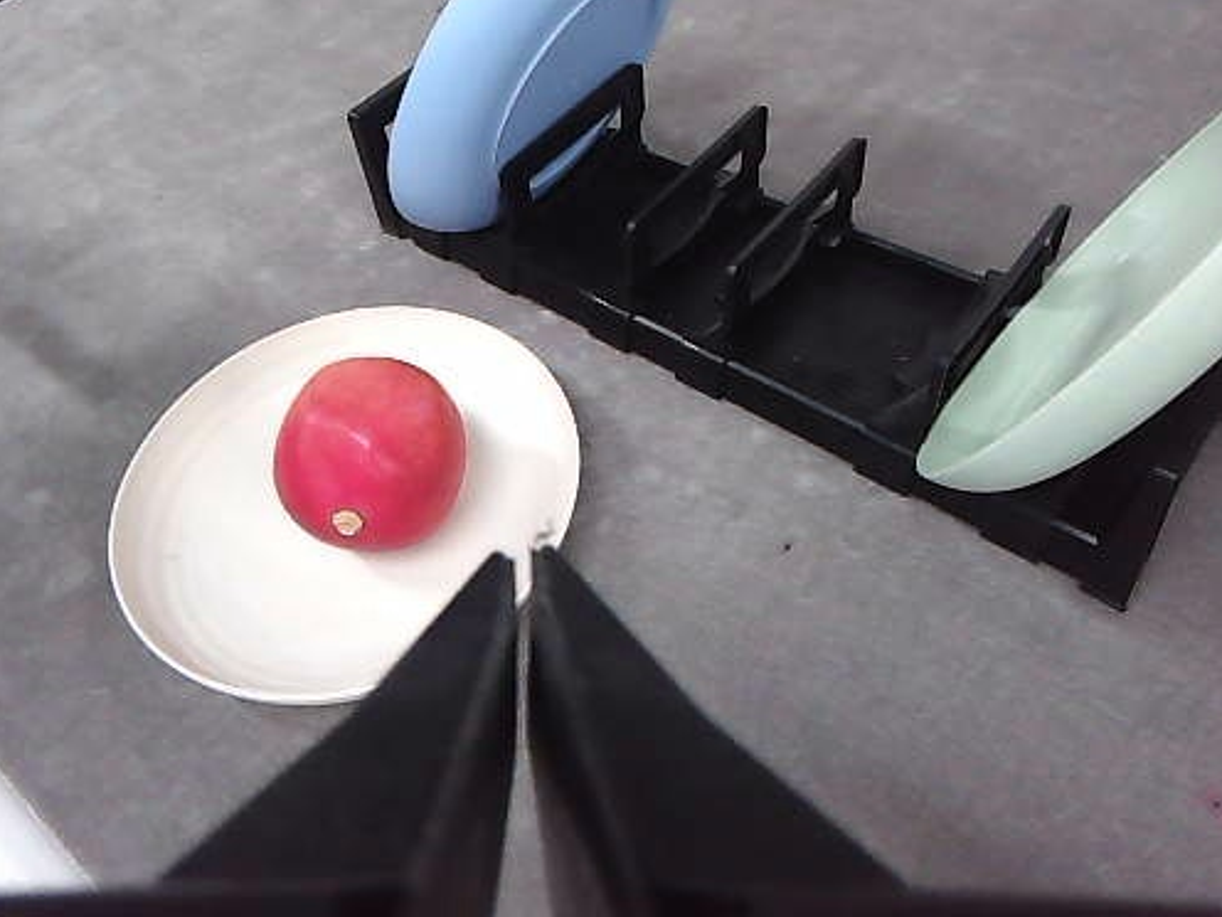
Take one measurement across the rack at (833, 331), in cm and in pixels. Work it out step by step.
Actual size ≈ 13.1 cm
Edges: (724, 397), (856, 138)
Size in pixels = √((856 - 724)² + (397 - 138)²) = 291 px
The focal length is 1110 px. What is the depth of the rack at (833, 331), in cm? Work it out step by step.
Distance from the camera = focal length × actual size / size in pixels = 1110 × 13.1 / 291 = 50.0 cm
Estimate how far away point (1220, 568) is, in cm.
41.3
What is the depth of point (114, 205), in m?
0.69
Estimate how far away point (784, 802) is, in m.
0.08
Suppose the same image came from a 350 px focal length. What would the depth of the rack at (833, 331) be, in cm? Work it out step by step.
Distance from the camera = focal length × actual size / size in pixels = 350 × 13.1 / 291 = 15.8 cm
